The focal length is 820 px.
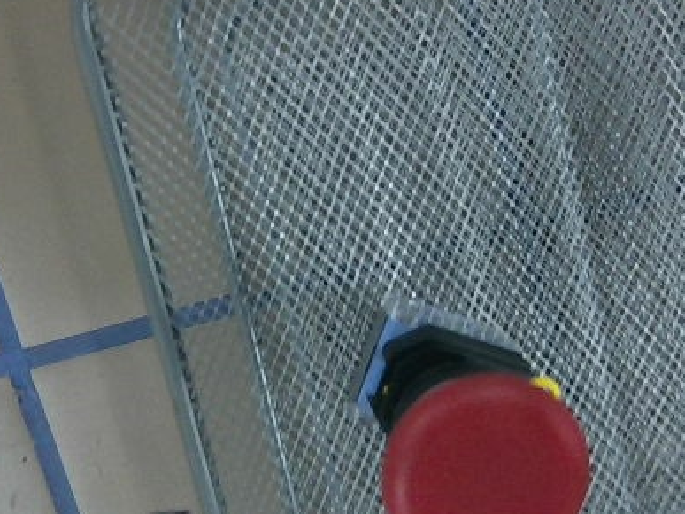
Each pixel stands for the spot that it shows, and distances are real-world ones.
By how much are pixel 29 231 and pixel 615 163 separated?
25.2cm

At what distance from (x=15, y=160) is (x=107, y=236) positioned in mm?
50

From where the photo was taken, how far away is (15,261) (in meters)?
0.369

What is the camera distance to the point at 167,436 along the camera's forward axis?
386mm

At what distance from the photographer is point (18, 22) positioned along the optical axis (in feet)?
1.146

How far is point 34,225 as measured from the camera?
36.6cm

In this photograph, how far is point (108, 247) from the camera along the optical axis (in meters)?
0.368

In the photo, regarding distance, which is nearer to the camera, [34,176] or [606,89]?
[606,89]

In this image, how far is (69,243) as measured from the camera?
36.8cm

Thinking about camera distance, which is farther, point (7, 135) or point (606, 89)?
point (7, 135)

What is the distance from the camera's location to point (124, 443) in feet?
1.267

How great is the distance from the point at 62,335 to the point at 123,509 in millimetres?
87

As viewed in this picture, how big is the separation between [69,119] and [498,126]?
183 millimetres

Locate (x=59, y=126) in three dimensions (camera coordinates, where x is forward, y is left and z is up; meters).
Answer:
(0.358, 0.122, 0.056)

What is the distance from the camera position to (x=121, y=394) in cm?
38.1

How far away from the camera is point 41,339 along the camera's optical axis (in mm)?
376

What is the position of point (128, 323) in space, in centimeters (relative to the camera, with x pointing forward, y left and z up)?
(37.5, 9.6, -3.0)

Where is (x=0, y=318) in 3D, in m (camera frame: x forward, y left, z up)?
(0.373, 0.151, -0.027)

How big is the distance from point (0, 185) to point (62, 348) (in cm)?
7.7

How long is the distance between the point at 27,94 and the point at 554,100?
0.222m
